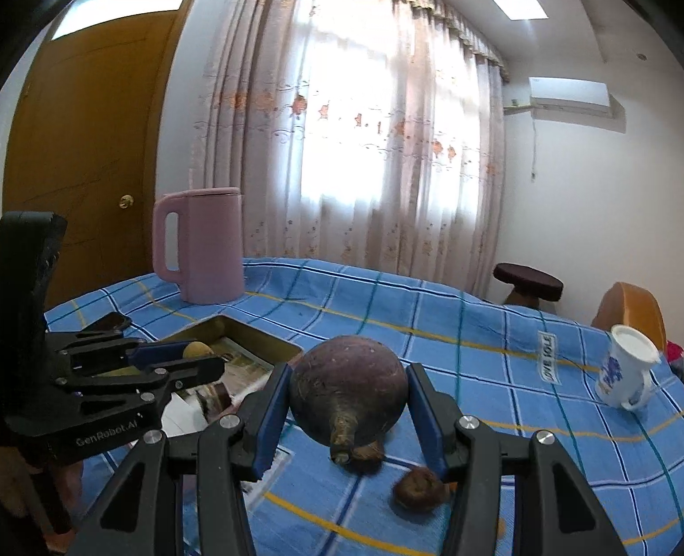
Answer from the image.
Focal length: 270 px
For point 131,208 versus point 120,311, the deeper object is point 131,208.
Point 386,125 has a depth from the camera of 131.5 cm.
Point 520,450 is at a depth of 5.7 cm.
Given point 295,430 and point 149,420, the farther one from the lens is point 295,430.
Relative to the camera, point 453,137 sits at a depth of 161.9 cm.
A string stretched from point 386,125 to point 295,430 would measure 149.8 cm.
